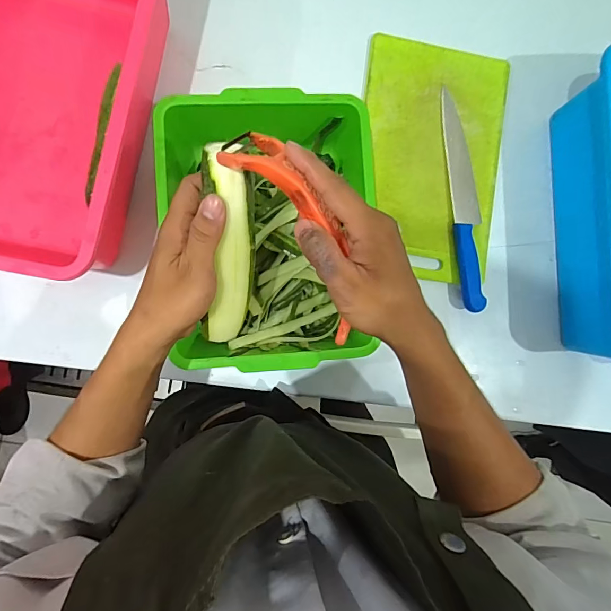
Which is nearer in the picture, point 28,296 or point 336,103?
point 336,103

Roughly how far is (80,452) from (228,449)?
112 mm

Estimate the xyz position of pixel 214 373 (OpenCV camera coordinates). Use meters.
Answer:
(-0.121, 0.089, 0.516)

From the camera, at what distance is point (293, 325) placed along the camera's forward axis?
47.6 cm

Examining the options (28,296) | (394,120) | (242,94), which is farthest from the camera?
(394,120)

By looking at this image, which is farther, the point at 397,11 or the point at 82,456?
the point at 397,11

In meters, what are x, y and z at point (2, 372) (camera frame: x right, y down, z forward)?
(-0.903, 0.198, 1.163)

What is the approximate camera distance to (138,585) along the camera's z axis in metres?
0.179

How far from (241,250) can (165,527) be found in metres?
0.195

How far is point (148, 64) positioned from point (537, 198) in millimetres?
563

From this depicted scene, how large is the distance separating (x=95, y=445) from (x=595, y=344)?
562 mm

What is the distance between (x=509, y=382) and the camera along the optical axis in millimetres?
566

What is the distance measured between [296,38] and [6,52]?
0.375 m

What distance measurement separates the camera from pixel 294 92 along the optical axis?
43.7 centimetres

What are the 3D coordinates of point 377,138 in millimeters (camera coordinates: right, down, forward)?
(100, -230, 539)

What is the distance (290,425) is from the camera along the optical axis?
1.349 feet

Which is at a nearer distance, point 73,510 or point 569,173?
point 73,510

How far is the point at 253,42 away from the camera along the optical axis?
1.776ft

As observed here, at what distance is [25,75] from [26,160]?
0.357 feet

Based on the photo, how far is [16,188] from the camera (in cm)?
49.4

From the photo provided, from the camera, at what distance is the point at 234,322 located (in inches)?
13.97

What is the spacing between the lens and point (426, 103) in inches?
21.55

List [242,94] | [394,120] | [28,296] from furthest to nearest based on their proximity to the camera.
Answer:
[394,120] > [28,296] > [242,94]
